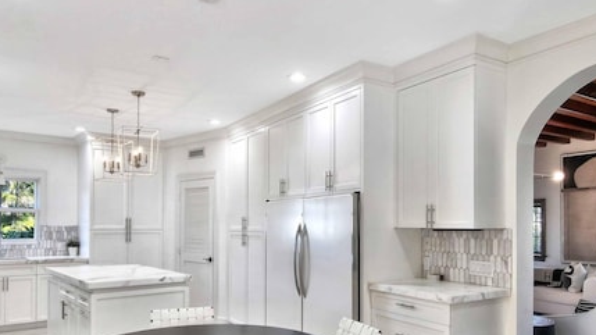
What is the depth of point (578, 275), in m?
5.799
